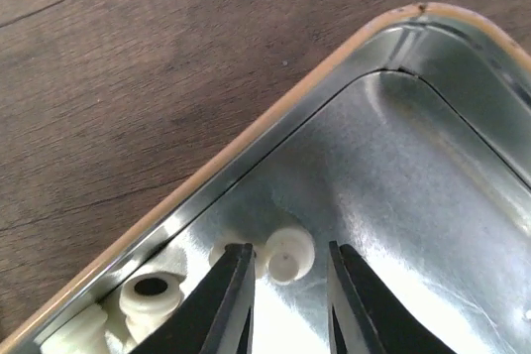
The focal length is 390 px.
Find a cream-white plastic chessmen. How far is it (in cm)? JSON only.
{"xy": [152, 295], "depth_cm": 11.5}
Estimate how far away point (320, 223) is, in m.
0.125
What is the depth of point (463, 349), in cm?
11.7
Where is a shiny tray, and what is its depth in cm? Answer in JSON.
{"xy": [429, 150], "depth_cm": 12.3}
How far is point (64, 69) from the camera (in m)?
0.147
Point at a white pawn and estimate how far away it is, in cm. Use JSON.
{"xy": [290, 254], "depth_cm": 11.6}
